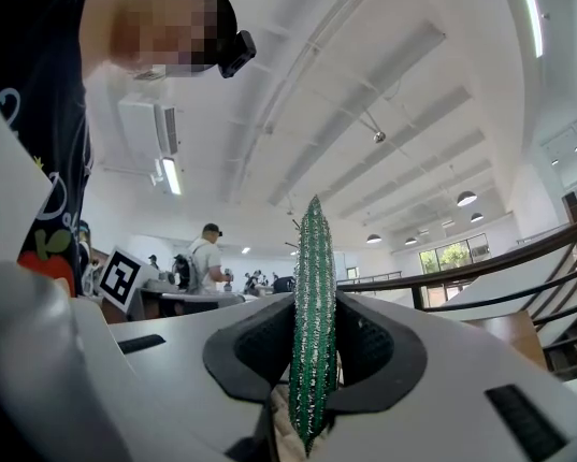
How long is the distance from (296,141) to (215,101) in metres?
1.699

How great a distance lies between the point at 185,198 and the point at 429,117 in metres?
6.518

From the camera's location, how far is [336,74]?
1720mm

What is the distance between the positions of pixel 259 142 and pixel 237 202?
2664 millimetres

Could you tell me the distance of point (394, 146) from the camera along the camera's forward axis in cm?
288.3

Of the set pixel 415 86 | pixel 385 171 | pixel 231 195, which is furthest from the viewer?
pixel 231 195

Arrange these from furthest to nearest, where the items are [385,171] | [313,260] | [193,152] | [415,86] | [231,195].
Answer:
[231,195] > [385,171] > [193,152] > [415,86] > [313,260]

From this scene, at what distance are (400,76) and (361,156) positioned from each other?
6.929 ft

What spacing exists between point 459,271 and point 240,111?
132.89 inches

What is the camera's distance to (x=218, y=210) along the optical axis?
4.789 meters

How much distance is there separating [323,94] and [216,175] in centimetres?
309.7

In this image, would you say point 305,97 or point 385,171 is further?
point 385,171

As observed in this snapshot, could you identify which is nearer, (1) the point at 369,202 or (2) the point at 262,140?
(2) the point at 262,140

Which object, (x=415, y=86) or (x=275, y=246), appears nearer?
(x=415, y=86)

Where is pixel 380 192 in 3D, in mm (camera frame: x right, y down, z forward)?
(2991, -1218, 4635)

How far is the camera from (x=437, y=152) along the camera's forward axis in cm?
278.1

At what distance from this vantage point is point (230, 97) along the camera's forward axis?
205.4 centimetres

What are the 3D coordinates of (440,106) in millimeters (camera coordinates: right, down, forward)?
(2913, -2425, 1787)

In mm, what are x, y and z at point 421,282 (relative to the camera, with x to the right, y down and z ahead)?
(856, 362, 839)

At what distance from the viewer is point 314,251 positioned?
0.322 ft

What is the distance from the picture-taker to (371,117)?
212.5cm

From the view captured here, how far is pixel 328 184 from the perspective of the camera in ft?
14.878

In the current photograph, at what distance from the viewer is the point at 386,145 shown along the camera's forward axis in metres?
3.051
